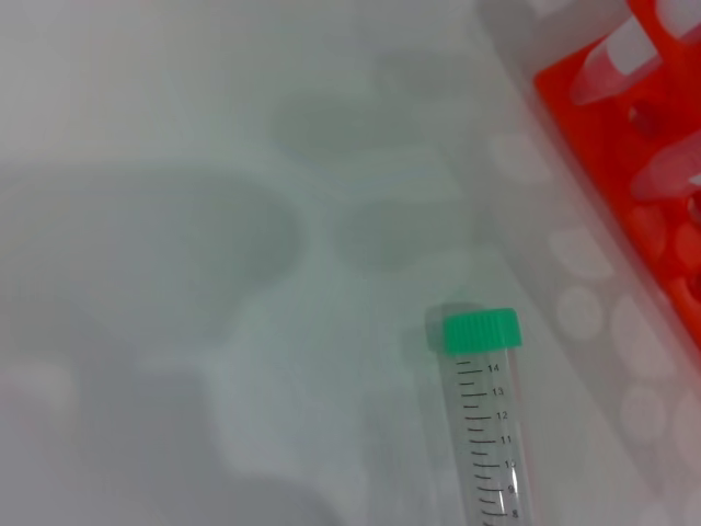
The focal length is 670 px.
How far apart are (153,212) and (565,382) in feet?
0.419

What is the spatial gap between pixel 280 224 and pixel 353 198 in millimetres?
23

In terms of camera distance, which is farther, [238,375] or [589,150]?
[589,150]

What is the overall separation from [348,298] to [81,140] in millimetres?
81

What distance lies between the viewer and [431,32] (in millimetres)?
210

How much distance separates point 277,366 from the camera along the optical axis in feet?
0.578

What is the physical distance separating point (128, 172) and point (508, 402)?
4.58 inches

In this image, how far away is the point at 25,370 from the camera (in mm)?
159

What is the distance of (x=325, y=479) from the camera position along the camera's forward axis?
0.570 ft

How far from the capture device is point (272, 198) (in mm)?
185

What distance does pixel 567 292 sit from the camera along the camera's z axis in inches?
8.09

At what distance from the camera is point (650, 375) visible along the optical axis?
0.681 feet

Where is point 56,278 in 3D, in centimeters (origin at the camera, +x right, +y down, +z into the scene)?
(-7.0, 0.3, 16.5)

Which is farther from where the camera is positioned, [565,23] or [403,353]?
[565,23]

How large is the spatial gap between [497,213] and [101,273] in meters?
0.115

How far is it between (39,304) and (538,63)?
0.543 ft

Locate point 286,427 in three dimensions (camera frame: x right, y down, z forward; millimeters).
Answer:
(-15, 42, 174)

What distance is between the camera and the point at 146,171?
17.6 centimetres

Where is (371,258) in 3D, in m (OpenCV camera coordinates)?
(0.008, -0.002, 0.190)

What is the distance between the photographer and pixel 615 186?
0.681 ft
